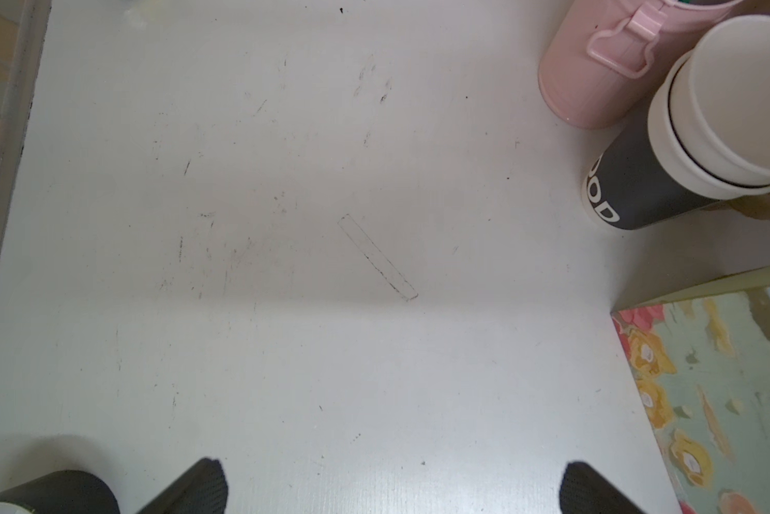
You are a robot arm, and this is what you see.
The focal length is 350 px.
Q: How deep is the pink tumbler relative to the fingertips, in the gripper's pointing direction, in millimeters? Leave out the unit.
A: 211
Q: In image terms, is the pink tumbler left of the end effector? True or false?
A: false
Q: Which one, up or down in the camera frame, makes the tool point straight at the pink tumbler?
A: up
